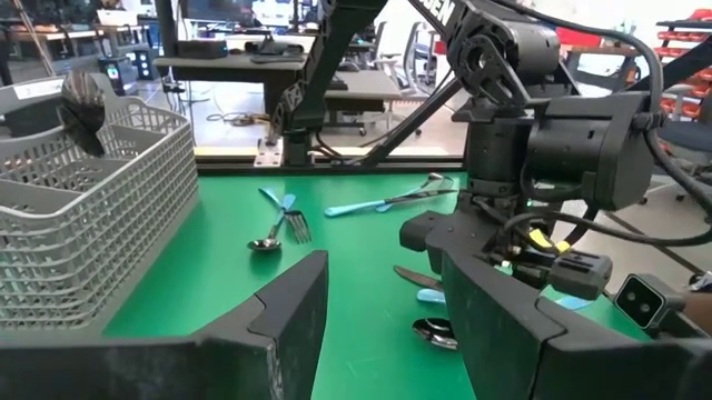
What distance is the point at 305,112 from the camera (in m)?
0.634

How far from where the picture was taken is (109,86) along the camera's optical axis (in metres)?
0.468

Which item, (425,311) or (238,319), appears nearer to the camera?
(238,319)

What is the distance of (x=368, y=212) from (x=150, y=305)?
0.323 meters

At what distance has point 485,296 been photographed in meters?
0.079

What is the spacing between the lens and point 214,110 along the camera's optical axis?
12.095 ft

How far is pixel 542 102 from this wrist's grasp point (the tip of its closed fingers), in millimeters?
206

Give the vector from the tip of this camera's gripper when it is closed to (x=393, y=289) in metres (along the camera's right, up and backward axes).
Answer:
(0.030, -0.081, -0.309)

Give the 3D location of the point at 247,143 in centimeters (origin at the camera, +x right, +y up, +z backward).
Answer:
(-100.4, 53.8, -325.0)

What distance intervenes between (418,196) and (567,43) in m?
3.526

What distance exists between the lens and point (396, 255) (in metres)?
0.480

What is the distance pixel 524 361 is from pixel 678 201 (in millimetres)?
3318

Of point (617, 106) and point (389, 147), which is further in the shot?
point (389, 147)

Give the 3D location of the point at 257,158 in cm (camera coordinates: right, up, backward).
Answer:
(-20.1, 9.0, -71.6)

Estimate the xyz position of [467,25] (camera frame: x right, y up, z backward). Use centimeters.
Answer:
(8.4, 13.8, -27.6)

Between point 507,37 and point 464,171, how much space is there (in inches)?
20.06

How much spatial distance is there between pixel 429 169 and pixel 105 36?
16.269 ft

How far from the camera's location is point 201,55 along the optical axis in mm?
1145

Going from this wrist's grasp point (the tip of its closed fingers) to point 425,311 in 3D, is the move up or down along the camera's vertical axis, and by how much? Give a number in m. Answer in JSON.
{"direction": "down", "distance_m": 0.098}

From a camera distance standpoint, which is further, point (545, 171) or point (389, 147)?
point (389, 147)

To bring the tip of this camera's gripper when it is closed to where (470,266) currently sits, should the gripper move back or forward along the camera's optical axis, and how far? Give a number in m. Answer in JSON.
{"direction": "back", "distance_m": 0.018}

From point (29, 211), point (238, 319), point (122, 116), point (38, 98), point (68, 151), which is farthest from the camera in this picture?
point (122, 116)

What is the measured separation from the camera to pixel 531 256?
0.297 metres

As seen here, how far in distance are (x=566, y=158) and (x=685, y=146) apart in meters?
2.882

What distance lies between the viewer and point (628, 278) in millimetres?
386

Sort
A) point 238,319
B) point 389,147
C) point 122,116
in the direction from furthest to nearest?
point 389,147, point 122,116, point 238,319

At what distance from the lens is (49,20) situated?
3618 mm
